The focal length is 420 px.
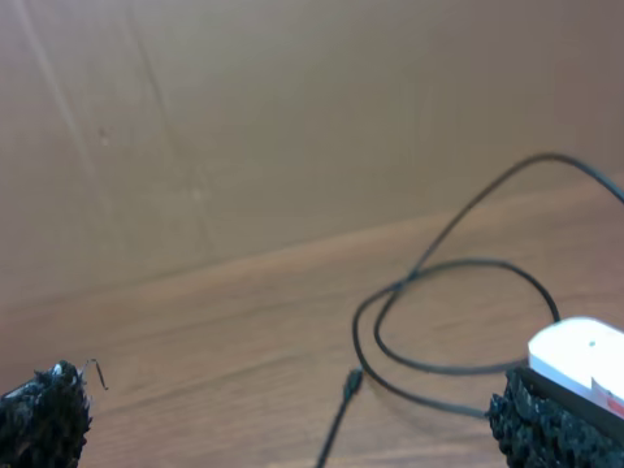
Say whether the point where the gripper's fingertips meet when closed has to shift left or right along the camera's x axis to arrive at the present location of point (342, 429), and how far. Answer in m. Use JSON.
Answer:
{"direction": "right", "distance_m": 0.026}

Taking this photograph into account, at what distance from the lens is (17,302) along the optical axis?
68.9cm

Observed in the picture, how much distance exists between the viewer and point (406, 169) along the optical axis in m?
0.614

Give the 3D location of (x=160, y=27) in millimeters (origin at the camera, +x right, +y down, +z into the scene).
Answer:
(-198, -270, 542)

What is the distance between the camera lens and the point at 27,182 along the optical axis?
615 mm

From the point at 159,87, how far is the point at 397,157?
34.6cm

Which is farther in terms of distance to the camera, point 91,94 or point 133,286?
point 133,286

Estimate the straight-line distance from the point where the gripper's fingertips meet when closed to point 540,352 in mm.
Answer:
276

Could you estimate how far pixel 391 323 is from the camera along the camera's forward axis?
42.2 cm

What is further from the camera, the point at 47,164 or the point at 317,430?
the point at 47,164

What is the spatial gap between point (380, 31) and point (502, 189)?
11.11 inches

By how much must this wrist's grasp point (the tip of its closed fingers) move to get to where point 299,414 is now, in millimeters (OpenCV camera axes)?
(-7, 112, 248)

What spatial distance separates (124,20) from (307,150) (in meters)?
0.294

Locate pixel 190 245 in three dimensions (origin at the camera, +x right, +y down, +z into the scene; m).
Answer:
(-0.190, 0.017, 0.655)

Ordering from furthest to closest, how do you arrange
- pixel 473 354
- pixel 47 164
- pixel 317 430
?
pixel 47 164 > pixel 473 354 > pixel 317 430

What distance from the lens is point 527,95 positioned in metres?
0.576

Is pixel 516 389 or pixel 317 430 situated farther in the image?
pixel 317 430

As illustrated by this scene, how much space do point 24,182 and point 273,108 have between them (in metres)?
0.392

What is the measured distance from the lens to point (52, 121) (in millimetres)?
584

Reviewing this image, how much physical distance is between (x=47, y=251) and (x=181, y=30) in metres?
0.403

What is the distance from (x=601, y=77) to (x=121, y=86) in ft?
2.129

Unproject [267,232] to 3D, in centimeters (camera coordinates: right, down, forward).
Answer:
(-6.9, -0.3, 64.9)

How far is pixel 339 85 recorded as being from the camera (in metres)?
0.570

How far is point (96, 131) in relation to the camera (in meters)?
0.591

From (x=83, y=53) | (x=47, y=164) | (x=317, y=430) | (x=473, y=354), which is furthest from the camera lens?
(x=47, y=164)

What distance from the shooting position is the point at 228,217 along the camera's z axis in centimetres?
63.9

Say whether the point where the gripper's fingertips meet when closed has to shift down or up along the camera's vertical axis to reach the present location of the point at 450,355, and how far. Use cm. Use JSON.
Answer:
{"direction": "down", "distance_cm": 6.9}
